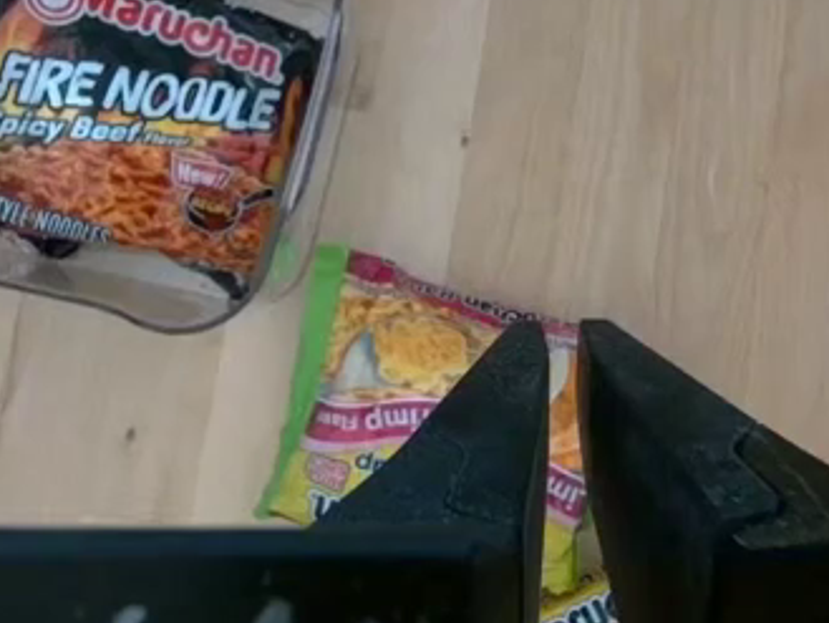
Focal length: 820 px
the yellow Maruchan noodle packet at [399, 334] horizontal offset from tool tip (meters; use signs: + is left): 0.047
forward fingertip travel left to the yellow Maruchan noodle packet at [399, 334] (meters): 0.203
